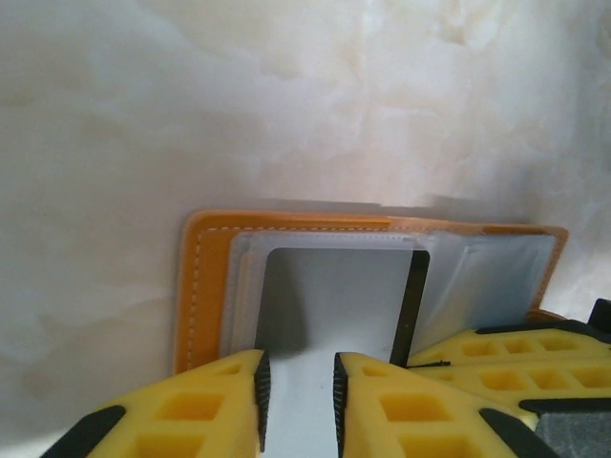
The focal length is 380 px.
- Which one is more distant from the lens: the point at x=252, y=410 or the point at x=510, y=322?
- Farther: the point at x=510, y=322
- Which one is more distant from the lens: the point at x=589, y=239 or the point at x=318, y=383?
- Farther: the point at x=589, y=239
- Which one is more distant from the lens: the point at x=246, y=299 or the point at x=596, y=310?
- Farther: the point at x=596, y=310
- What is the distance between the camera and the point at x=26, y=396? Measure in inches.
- 3.0 inches, roughly.
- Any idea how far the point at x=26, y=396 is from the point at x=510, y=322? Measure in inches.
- About 6.5 inches, straight-line.
